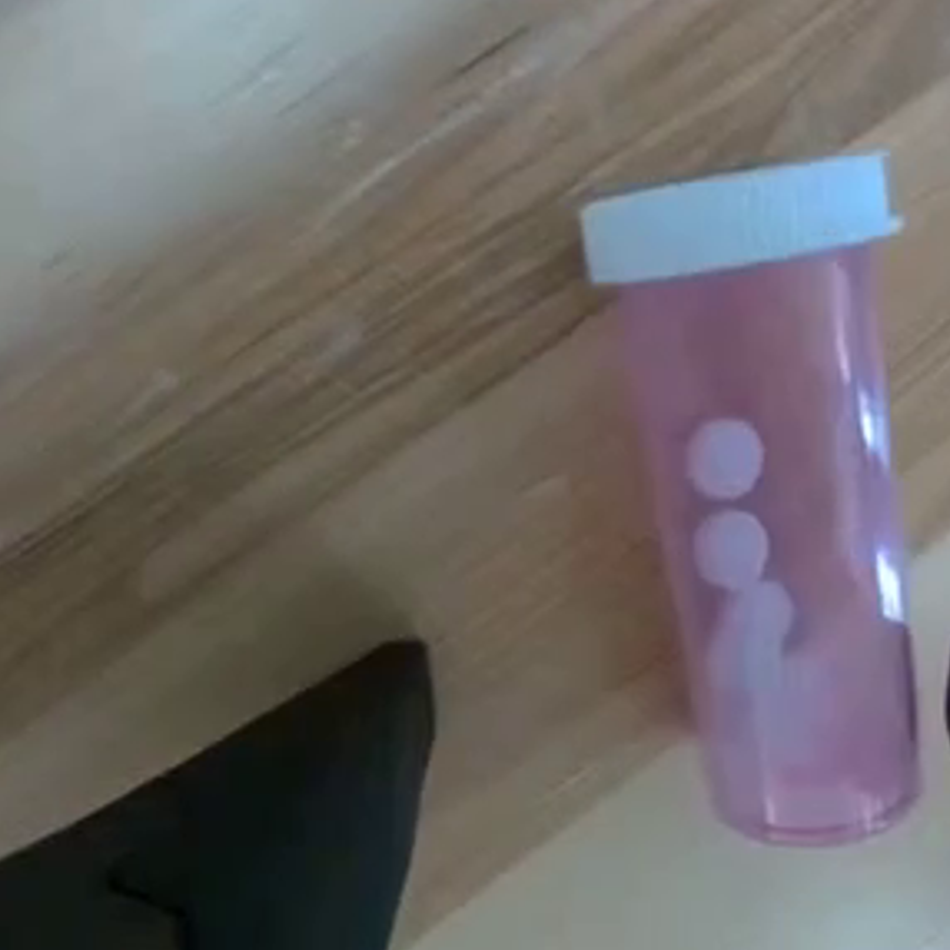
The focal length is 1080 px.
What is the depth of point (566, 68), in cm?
9.9
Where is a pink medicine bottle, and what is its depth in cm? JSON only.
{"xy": [729, 257], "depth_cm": 9.2}
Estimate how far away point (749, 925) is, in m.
0.12
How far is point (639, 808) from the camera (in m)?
0.12
